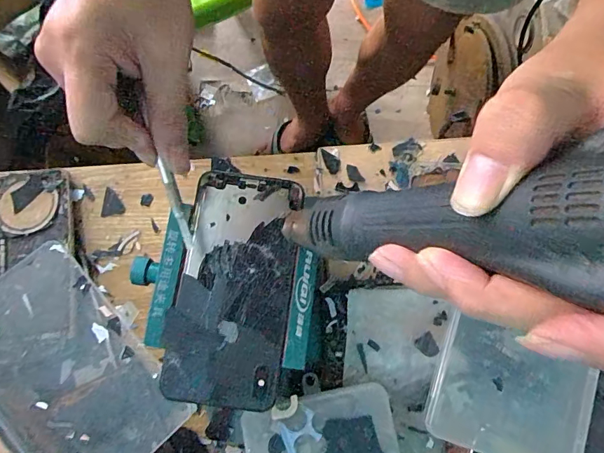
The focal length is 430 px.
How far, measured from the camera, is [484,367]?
1.013 ft

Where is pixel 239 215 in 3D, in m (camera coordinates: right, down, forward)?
(-0.044, -0.008, 0.303)

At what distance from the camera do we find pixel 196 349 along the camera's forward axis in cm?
28.1

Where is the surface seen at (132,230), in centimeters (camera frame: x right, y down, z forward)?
(-14.5, 0.3, 36.8)

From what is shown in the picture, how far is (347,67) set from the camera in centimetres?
122.7

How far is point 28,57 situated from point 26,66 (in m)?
0.022

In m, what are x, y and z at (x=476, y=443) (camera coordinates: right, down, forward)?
(0.125, 0.155, 0.308)

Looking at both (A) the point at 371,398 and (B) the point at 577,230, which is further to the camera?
(A) the point at 371,398

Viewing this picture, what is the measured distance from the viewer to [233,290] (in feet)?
0.954

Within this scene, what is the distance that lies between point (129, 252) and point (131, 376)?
0.101m

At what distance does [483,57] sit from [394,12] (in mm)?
334

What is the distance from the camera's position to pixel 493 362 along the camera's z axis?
1.012 feet

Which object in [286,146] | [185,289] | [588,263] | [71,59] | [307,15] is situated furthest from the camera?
[286,146]

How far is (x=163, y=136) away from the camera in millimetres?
259

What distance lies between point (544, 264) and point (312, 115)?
3.172 ft

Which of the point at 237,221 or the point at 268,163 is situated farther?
the point at 268,163

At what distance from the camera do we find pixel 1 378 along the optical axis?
327 millimetres

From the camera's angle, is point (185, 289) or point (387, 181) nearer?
point (185, 289)

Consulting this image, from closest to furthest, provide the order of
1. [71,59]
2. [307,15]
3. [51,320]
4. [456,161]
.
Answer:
[71,59] < [51,320] < [456,161] < [307,15]

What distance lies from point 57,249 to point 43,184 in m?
0.066

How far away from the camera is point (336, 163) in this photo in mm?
373

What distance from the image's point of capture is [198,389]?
27.4cm

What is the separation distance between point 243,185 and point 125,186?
0.434ft
